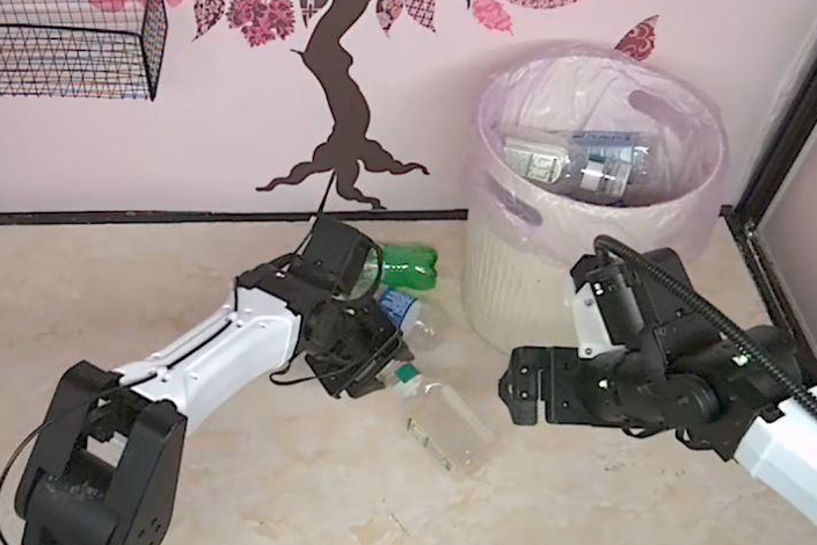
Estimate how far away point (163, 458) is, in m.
0.551
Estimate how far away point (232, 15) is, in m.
1.041
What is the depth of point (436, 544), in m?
0.919
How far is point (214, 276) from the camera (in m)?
1.171
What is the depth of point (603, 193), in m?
0.970
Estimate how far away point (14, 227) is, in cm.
126.3
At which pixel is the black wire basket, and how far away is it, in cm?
(63, 6), 96.7 cm
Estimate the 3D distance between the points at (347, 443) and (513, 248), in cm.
30.2
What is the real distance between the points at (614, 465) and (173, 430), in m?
0.622
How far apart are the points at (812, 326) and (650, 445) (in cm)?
34.8
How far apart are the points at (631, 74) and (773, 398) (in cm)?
57.6
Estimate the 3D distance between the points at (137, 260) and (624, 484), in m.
0.704
